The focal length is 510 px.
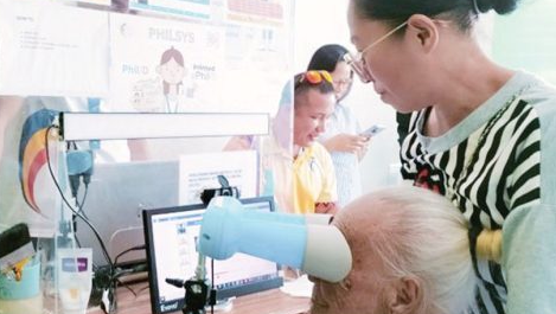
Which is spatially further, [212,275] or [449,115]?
[212,275]

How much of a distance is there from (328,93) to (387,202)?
1365 millimetres

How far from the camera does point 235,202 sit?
2.97 feet

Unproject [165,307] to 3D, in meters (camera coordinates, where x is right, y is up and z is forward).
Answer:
(-0.32, -0.43, 1.42)

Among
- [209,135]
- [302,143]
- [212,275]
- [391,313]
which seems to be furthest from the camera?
[302,143]

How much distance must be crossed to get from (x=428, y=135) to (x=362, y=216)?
1.23 ft

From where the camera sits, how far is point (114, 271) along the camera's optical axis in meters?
1.55

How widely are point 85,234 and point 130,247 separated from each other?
0.61 feet

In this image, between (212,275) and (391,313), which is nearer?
(391,313)

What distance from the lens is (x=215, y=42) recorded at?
1.81 meters

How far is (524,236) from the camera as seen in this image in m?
0.85

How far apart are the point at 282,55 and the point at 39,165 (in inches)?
42.0

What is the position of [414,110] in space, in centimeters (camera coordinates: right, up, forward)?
(31, 10, 118)

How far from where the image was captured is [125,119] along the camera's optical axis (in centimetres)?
145

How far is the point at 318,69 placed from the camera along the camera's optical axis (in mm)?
2599

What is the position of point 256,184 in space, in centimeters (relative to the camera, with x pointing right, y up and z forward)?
(-8, -11, 195)

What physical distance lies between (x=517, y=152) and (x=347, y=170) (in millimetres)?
1777

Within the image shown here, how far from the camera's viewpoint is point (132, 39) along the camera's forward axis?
158cm

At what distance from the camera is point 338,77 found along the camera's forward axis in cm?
260

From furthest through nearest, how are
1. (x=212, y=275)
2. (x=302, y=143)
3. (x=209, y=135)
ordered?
(x=302, y=143), (x=209, y=135), (x=212, y=275)

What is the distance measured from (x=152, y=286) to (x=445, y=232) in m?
0.84

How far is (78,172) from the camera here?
55.3 inches
